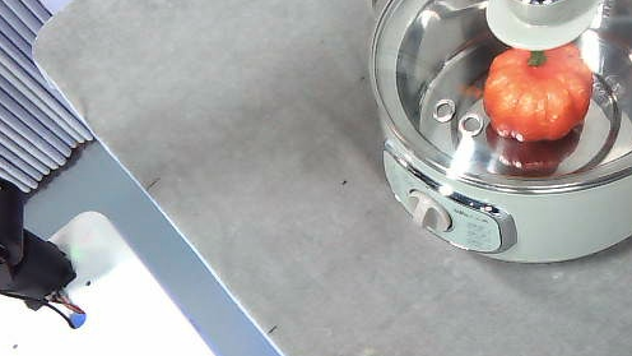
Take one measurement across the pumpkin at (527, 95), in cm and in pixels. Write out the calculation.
Physical size ~ 8.0 cm
Opposite edges: (483, 98), (592, 91)
Size in the image = sqrt((592 - 483)**2 + (98 - 91)**2) = 109 px
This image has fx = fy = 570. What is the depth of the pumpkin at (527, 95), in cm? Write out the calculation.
Depth = focal length * physical size / size in the image = 570 * 8.0 / 109 = 41.8 cm
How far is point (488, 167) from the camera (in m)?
0.486
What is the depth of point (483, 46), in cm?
51.5
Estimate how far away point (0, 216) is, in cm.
47.8
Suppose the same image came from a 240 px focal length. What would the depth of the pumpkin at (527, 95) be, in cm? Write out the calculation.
Depth = focal length * physical size / size in the image = 240 * 8.0 / 109 = 17.6 cm
